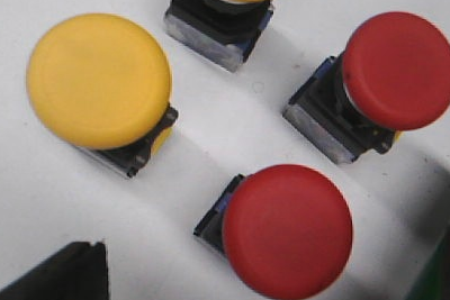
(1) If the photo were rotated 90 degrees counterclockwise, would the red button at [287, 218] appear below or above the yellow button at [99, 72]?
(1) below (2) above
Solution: (2) above
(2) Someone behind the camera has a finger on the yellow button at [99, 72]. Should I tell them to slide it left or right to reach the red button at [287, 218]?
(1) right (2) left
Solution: (1) right
